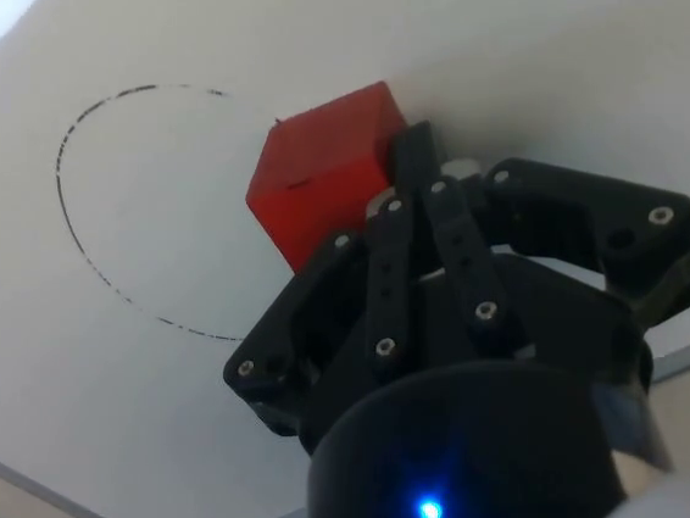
farther target (point (39, 508), point (68, 377)):
point (39, 508)
point (237, 162)-to-point (196, 282) depth gap (inches):
2
point (209, 283) camera distance (inches):
14
point (112, 168) vs point (202, 407) farther:
point (202, 407)
